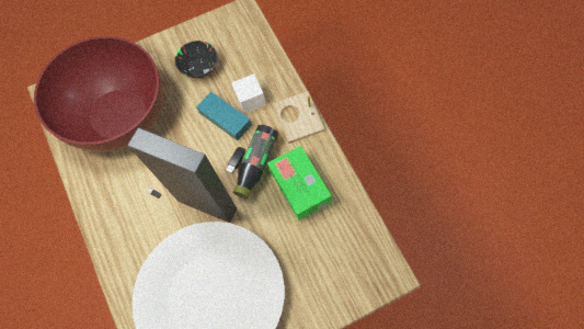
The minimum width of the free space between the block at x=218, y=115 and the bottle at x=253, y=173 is 2.2 centimetres.
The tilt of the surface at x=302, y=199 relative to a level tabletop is 0°.
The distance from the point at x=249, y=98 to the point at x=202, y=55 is 16.8 centimetres.
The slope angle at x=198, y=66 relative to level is 0°.
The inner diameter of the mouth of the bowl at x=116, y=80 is 21.4 centimetres.
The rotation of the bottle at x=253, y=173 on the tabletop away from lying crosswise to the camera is 69°.
